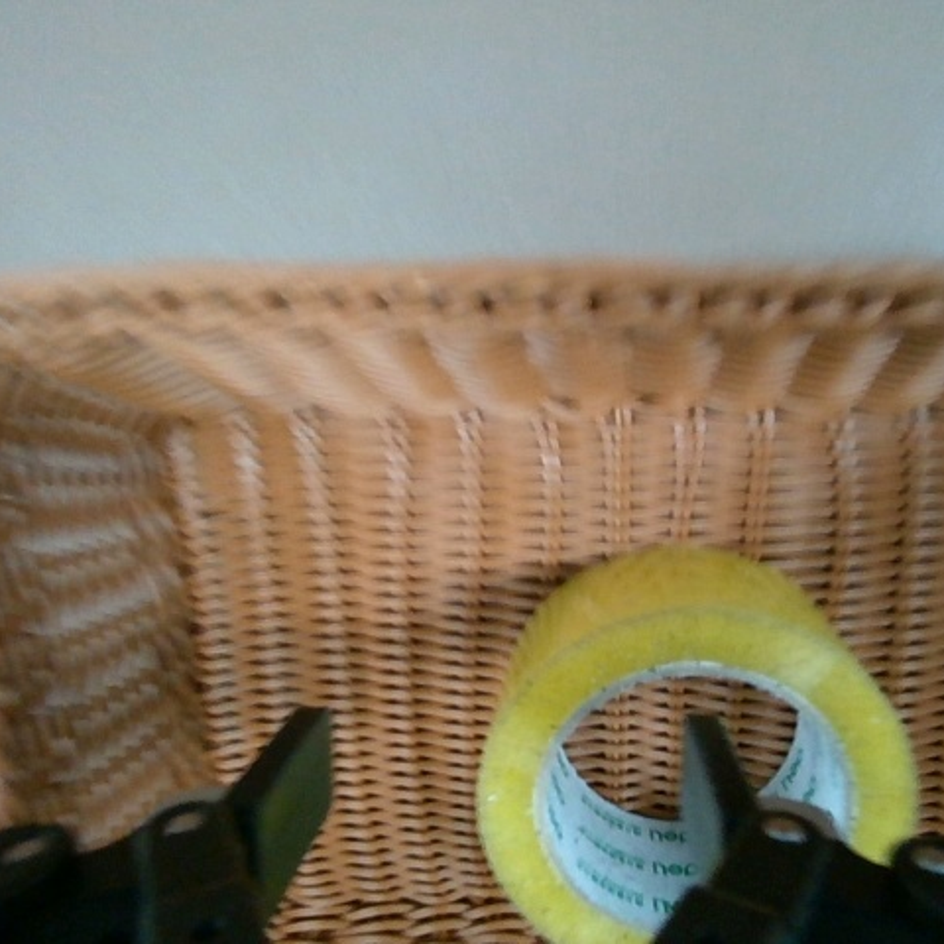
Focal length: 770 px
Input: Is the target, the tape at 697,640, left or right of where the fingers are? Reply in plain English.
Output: I'm going with right.
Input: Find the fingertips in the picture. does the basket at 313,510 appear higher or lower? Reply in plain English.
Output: The basket at 313,510 is higher in the picture.
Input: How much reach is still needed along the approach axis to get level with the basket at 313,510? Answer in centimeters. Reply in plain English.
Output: Something like 7.7 cm.
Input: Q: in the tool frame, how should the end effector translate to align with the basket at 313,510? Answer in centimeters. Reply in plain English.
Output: Needs 6.5 cm left and 4.6 cm up to point at the basket at 313,510.
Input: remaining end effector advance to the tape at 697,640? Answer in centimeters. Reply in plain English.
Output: 2.4 cm forward.
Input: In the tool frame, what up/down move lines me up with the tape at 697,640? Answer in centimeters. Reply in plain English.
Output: For the arm to point straight at the tape at 697,640, its up/down shift in the end effector's frame is 2.1 cm up.
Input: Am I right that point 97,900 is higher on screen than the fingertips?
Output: No.
